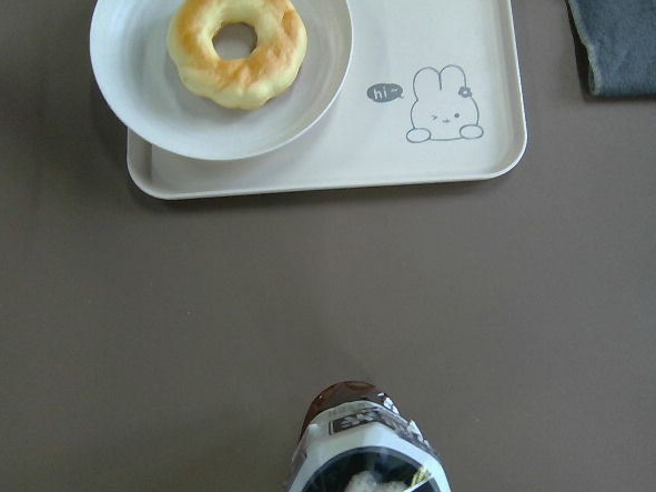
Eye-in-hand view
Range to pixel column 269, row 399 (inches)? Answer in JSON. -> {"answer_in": 14.7}
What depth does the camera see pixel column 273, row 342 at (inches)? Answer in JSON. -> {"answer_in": 15.0}
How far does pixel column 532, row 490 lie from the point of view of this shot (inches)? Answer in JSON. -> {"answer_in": 13.9}
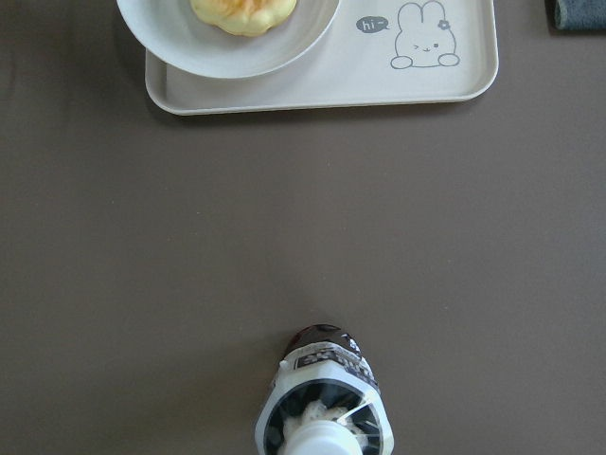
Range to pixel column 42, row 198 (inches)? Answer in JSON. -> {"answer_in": 15.5}
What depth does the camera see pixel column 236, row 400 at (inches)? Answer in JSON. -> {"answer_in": 14.3}
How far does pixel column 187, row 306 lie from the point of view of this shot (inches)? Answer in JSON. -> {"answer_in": 14.8}
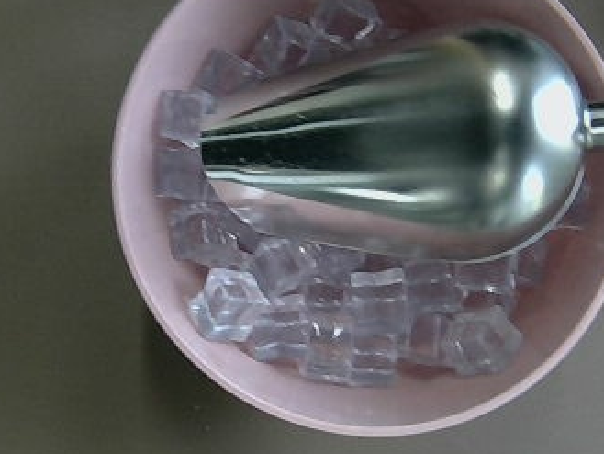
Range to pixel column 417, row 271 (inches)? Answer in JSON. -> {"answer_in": 14.1}
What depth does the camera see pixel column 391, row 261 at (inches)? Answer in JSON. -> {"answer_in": 14.1}
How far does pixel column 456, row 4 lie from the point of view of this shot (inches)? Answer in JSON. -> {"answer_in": 14.3}
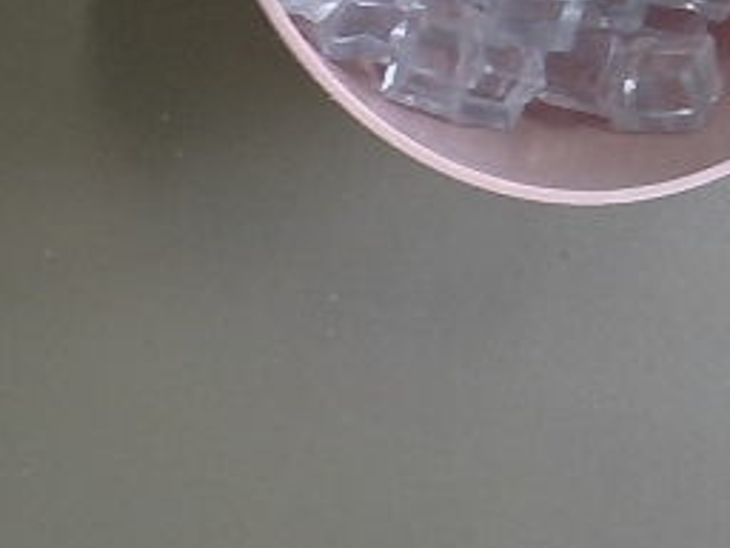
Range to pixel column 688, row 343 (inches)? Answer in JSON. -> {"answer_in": 17.9}
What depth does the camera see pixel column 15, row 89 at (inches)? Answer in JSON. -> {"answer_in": 15.0}
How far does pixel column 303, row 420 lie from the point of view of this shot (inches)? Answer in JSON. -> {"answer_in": 16.6}
